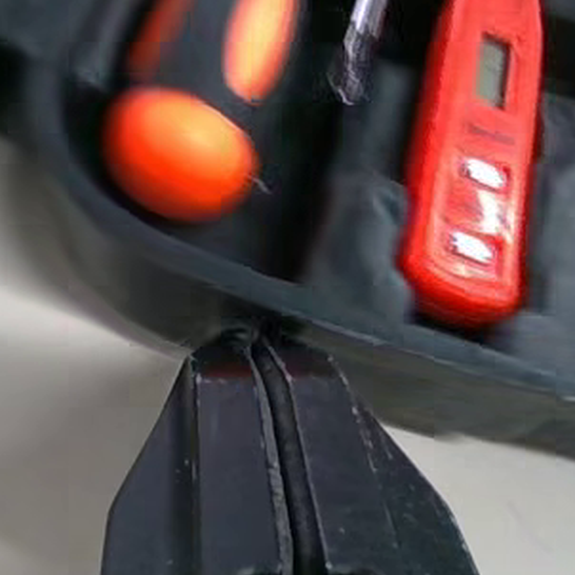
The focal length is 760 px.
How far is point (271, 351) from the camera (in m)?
0.090
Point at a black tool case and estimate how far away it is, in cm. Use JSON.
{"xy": [14, 16], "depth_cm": 10.1}
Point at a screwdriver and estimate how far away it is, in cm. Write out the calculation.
Pixel: (218, 39)
Edge pixels: (148, 10), (294, 53)
Span in pixels = sqrt((294 - 148)^2 + (53 - 10)^2) = 152 px
Real span ≈ 2.2 cm
Depth = focal length * real span / span in pixels = 760 * 2.2 / 152 = 11.0 cm
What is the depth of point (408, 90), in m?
0.113
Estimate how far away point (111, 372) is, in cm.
10.8
